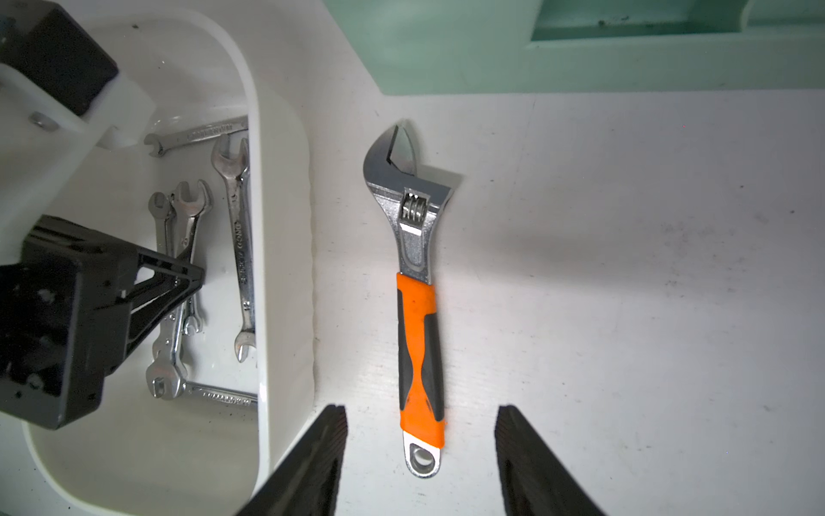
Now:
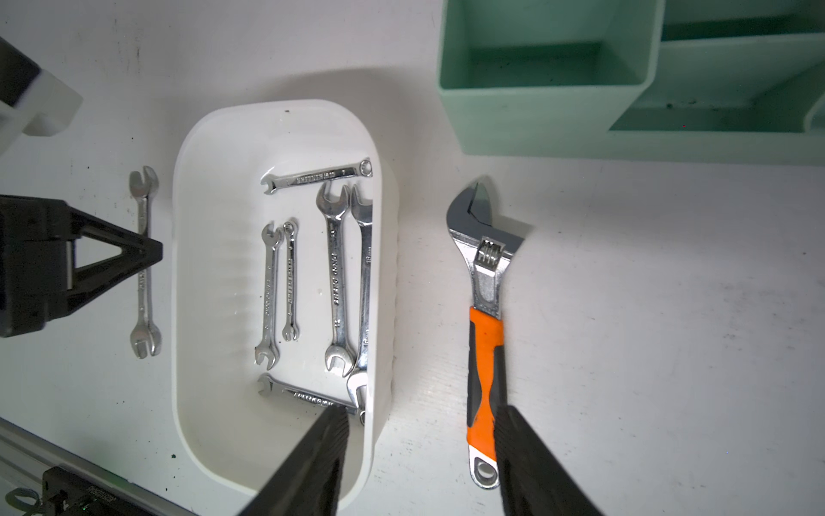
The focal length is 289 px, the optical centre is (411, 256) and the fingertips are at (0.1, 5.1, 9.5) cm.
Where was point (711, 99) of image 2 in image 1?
[645, 13]
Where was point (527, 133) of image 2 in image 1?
[445, 55]
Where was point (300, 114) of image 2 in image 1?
[158, 33]
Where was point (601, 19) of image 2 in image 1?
out of view
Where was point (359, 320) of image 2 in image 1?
[265, 298]
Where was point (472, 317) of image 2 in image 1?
[399, 285]
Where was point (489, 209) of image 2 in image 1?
[412, 157]
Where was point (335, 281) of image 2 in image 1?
[240, 256]
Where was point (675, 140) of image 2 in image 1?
[605, 52]
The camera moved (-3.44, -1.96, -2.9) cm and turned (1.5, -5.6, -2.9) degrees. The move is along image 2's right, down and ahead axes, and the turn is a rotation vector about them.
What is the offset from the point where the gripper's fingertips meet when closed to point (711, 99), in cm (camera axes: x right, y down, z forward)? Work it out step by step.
In image 1: (645, 13)
Lens distortion: small
Without the rotation = (645, 13) rotated by (-1.5, 5.6, 2.9) degrees = (703, 18)
Shift in y = 18 - 99 = -81 px
Pixels from centre = 18 - 256 = -238 px
Depth = (focal length * move down - pixels from centre * move ahead) / shift = (289 * (-1.96) - (-238) * (-2.9)) / (-81) = (-566.44 - 690.2) / (-81) = -1256.64 / (-81) = 15.5 cm
Right of the camera ~ 16.1 cm
Down from the camera ~ -7.8 cm
From the fingertips = (right, down, depth) - fingertips = (16.1, -7.8, 15.5) - (0.1, 5.1, 9.5) = (16.0, -12.9, 6.0) cm
Between the fingers? no
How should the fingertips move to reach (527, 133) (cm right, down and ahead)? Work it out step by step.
In image 1: (445, 55)
Lens distortion: small
Without the rotation = (445, 55) rotated by (-1.5, 5.6, 2.9) degrees = (483, 65)
Shift in y = 65 - 133 = -68 px
Pixels from centre = 65 - 256 = -191 px
Depth = (focal length * move down - pixels from centre * move ahead) / shift = (289 * (-1.96) - (-191) * (-2.9)) / (-68) = (-566.44 - 553.9) / (-68) = -1120.34 / (-68) = 16.5 cm
Right of the camera ~ 6.6 cm
Down from the camera ~ -6.5 cm
From the fingertips = (right, down, depth) - fingertips = (6.6, -6.5, 16.5) - (0.1, 5.1, 9.5) = (6.5, -11.6, 7.0) cm
Between the fingers? no
